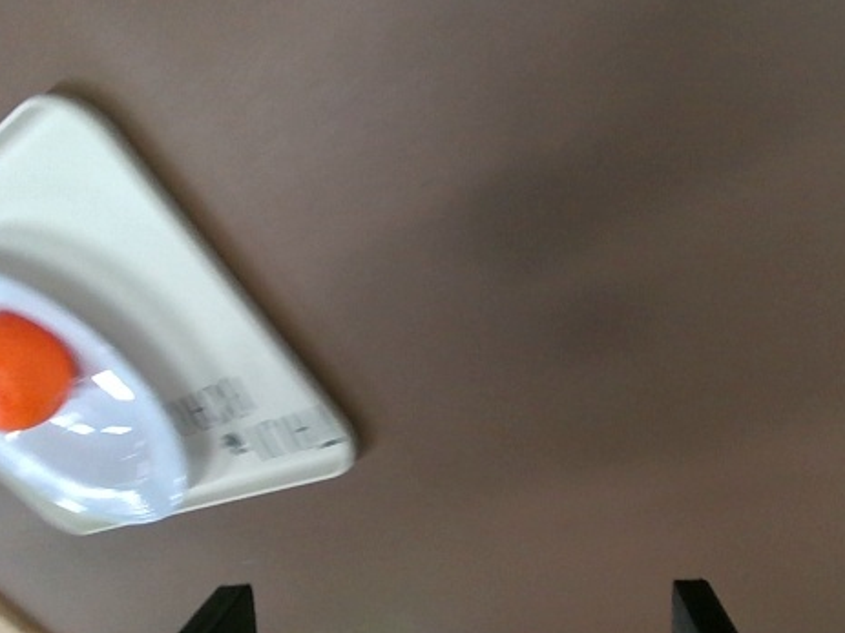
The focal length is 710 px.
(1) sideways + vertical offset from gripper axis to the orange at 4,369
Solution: Left 299 millimeters, then up 8 millimeters
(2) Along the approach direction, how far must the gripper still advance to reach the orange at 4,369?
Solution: 271 millimeters
